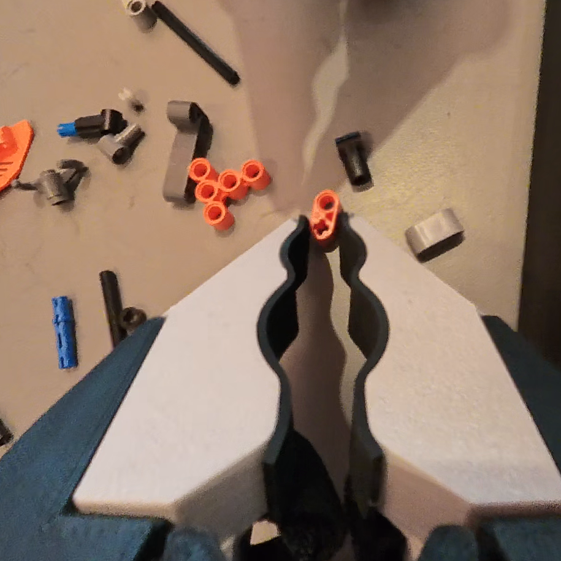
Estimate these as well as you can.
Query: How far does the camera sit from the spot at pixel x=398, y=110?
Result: 155 millimetres
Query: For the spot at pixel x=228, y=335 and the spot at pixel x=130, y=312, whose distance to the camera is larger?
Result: the spot at pixel x=130, y=312
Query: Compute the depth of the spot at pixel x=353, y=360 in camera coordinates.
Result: 145 millimetres
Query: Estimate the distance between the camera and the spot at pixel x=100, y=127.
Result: 178 millimetres
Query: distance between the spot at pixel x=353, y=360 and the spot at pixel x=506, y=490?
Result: 83 millimetres
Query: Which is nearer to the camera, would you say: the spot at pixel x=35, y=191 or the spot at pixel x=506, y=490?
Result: the spot at pixel x=506, y=490
